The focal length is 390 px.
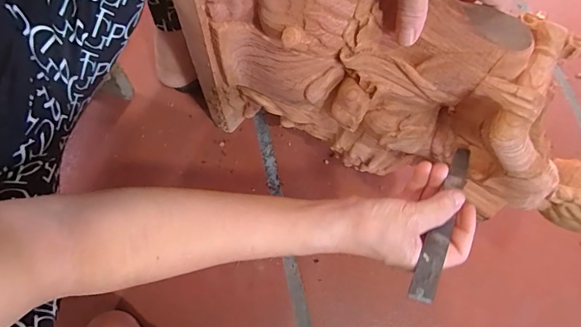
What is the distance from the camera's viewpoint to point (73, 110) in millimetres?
405

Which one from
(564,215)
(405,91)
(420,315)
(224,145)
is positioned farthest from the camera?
(224,145)

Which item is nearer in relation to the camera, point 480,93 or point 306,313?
point 480,93

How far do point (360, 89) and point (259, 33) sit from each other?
10.8cm

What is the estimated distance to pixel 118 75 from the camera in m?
0.546

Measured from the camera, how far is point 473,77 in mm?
300

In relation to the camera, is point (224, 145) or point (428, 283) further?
point (224, 145)

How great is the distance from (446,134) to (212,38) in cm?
24.7

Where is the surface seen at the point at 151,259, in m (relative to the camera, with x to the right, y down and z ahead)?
(-0.103, 0.072, 0.287)

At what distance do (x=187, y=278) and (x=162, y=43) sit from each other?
1.069 feet

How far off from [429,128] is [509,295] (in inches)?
12.55

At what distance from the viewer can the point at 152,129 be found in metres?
0.598

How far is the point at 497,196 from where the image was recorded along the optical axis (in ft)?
1.243

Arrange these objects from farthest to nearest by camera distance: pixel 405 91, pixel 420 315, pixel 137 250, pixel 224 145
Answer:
pixel 224 145 > pixel 420 315 > pixel 405 91 > pixel 137 250

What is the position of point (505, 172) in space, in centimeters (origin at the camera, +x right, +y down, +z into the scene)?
(18.6, 0.7, 33.4)

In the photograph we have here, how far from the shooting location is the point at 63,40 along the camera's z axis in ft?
1.184

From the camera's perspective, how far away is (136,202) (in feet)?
0.983

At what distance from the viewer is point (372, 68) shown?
1.133 ft

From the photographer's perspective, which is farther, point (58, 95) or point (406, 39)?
point (58, 95)

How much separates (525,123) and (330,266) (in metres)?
0.325

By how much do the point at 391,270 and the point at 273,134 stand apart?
26.6 centimetres

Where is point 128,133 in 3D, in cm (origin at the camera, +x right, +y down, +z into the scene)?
(-24.9, -4.6, 59.3)

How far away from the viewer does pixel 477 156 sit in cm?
36.7
